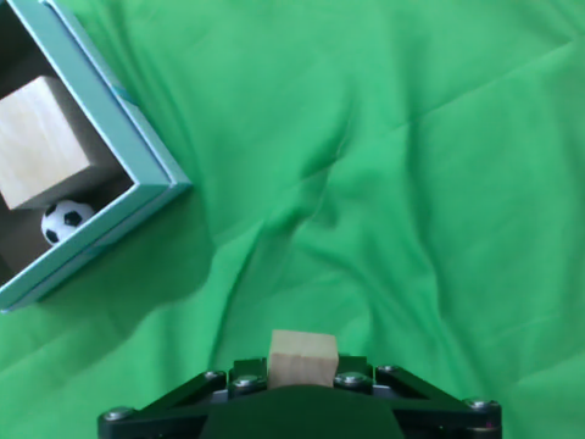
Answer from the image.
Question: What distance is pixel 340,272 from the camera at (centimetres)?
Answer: 36.8

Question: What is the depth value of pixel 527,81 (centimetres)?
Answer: 34.1

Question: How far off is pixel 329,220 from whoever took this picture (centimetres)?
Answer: 36.6

